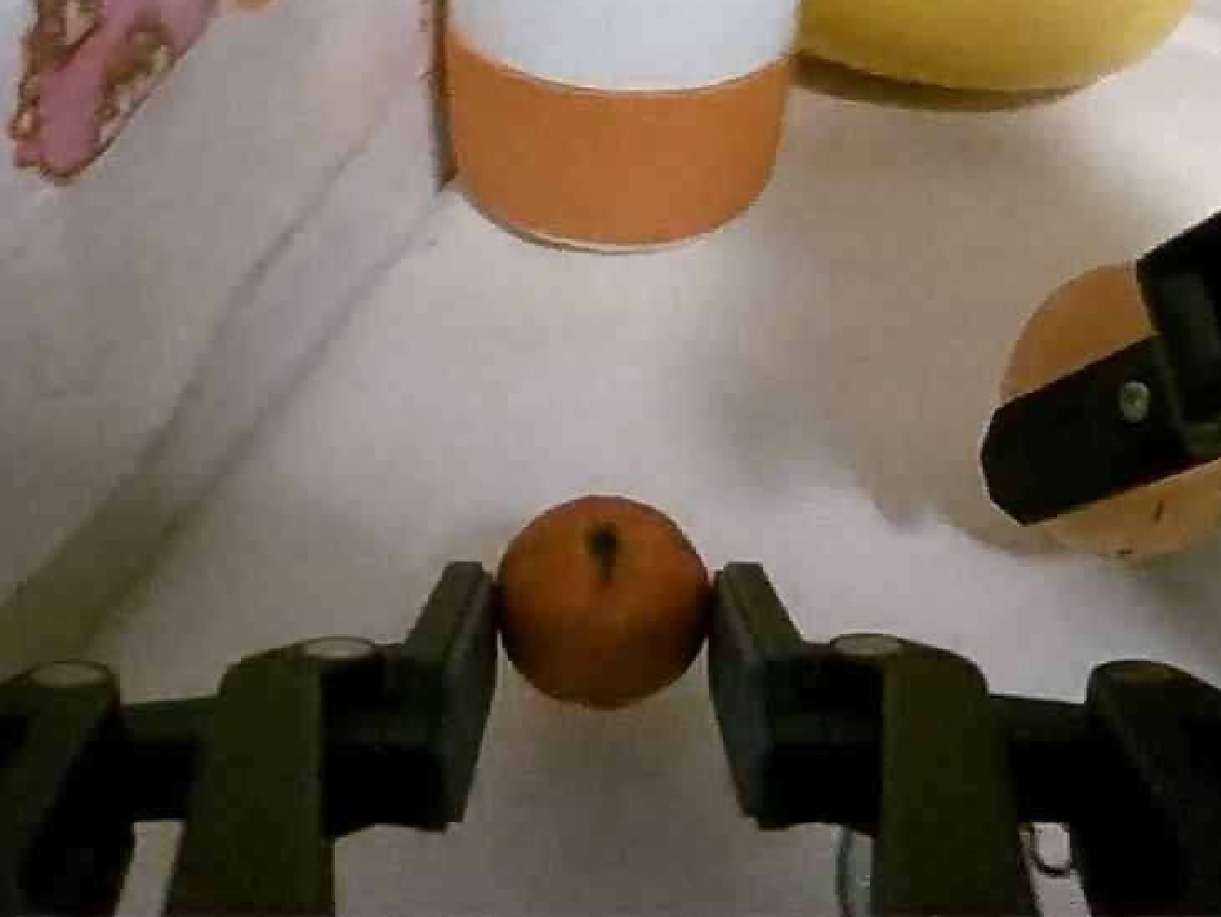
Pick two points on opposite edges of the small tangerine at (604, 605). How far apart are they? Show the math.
Physical size ≈ 2.8 cm
Opposite edges: (555, 508), (650, 696)
Apparent size = √((650 − 555)² + (696 − 508)²) = 211 px
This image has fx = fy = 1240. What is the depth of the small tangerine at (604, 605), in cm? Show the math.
Depth = focal length × physical size ÷ apparent size = 1240 × 2.8 ÷ 211 = 16.5 cm
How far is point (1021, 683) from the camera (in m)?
0.18
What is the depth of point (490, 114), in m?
0.26
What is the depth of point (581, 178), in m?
0.26
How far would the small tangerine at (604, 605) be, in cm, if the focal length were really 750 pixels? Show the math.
Depth = focal length × physical size ÷ apparent size = 750 × 2.8 ÷ 211 = 10.0 cm
